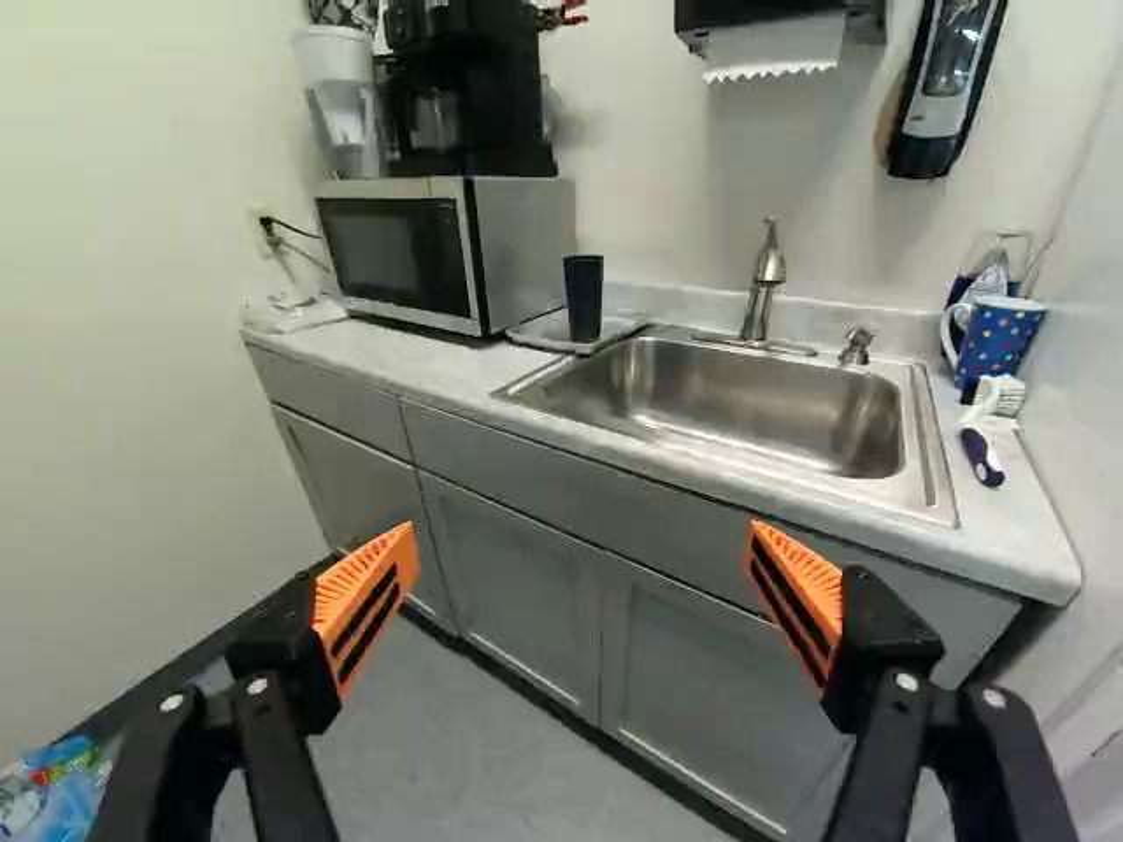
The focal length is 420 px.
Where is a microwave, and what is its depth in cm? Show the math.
Pixel: (458, 255)
Opposite edges: (445, 178), (445, 328)
Span in the image = 328 − 178 = 150 px
Actual span ≈ 29.0 cm
Distance from the camera = focal length × actual span ÷ span in the image = 420 × 29.0 ÷ 150 = 81.2 cm
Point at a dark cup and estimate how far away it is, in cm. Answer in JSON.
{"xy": [583, 267], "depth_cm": 87.4}
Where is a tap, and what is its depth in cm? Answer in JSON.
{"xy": [860, 337], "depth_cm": 78.9}
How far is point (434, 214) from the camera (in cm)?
80.2
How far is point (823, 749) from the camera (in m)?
0.62
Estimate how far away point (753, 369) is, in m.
0.88
